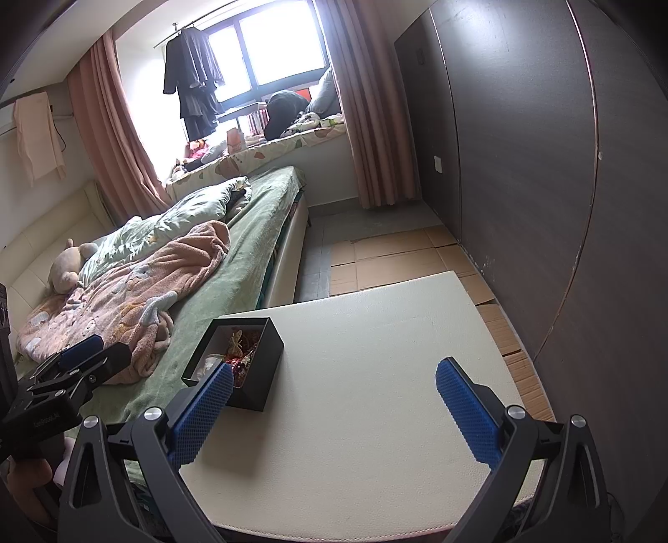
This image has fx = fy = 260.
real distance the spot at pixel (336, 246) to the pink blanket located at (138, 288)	3.7 feet
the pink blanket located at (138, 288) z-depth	1.7 feet
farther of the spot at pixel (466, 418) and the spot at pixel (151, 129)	the spot at pixel (151, 129)
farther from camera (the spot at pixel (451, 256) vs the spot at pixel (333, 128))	the spot at pixel (333, 128)
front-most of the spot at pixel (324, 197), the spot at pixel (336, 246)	the spot at pixel (336, 246)
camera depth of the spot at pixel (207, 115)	5.7 feet
